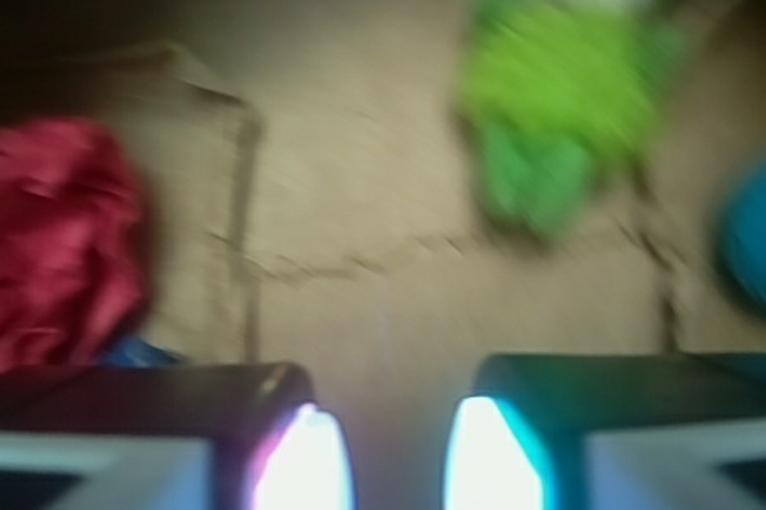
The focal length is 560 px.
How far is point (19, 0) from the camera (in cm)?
12.9
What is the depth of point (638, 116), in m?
0.117
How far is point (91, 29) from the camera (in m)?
0.135
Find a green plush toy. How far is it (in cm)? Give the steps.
Position in the image: (573, 56)
Endpoints: (476, 38), (657, 101)
Size in pixels = sqrt((657 - 476)**2 + (101 - 38)**2) = 192 px
True size ~ 4.2 cm
Distance from the camera = focal length * true size / size in pixels = 560 * 4.2 / 192 = 12.2 cm
